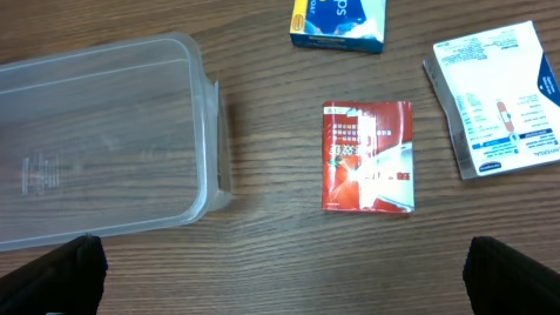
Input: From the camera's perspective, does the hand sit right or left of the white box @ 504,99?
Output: Left
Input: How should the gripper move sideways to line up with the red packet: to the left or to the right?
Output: Right
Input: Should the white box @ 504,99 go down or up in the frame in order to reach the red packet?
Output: Down
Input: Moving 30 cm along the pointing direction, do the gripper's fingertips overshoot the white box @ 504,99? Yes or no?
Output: Yes
